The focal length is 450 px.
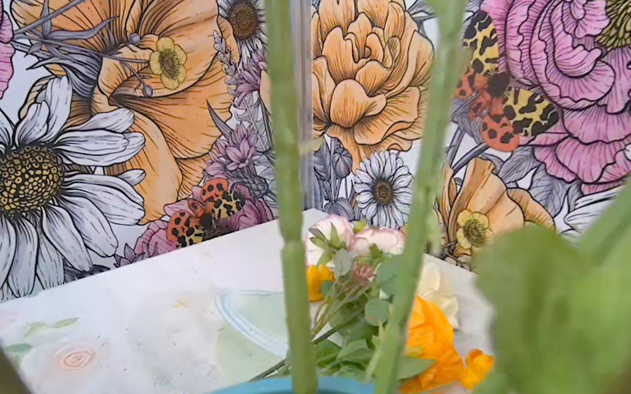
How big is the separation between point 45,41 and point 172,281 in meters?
0.326

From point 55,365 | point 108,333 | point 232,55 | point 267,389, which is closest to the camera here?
point 267,389

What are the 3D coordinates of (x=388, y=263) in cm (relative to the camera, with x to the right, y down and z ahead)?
(8.0, 7.4, 50.3)

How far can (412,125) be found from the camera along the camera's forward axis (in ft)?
2.219

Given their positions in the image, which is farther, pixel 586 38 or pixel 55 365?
pixel 586 38

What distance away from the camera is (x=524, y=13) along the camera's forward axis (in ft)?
1.759

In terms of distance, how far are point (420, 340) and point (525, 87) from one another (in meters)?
0.311

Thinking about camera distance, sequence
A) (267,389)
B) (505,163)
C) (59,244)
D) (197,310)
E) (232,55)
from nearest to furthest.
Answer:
(267,389) < (197,310) < (505,163) < (59,244) < (232,55)

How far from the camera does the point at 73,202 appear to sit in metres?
0.629

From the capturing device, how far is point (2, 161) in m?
0.564

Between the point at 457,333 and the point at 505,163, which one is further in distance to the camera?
the point at 505,163

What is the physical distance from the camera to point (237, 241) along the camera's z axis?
27.76 inches

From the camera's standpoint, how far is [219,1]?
71.9 cm

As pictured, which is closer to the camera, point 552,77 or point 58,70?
point 552,77

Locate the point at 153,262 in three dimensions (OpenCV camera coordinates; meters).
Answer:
(-0.240, 0.094, 0.639)

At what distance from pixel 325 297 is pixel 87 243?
0.388 metres

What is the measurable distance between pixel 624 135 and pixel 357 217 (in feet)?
1.334

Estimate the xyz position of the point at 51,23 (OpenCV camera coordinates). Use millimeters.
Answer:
(-335, -200, 579)

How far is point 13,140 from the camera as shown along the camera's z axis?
570mm

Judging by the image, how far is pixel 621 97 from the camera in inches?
18.75

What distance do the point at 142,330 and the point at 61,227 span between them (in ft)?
0.800

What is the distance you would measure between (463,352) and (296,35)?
0.558 meters

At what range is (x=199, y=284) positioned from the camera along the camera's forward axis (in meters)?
0.576
